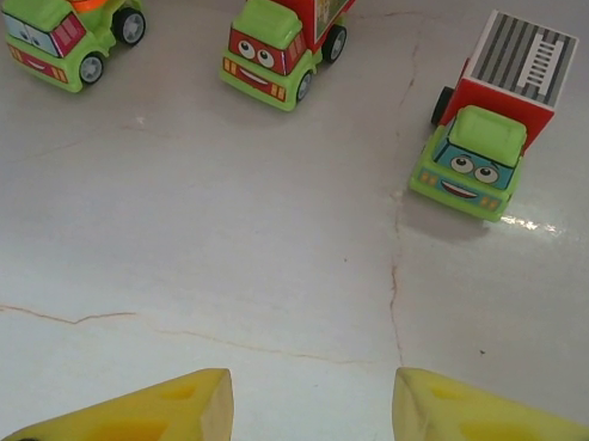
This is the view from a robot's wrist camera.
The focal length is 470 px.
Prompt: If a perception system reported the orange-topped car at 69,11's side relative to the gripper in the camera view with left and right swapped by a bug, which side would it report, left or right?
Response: right

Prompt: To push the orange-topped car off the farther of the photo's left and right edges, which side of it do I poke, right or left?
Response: left

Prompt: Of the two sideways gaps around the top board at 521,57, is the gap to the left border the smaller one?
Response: no

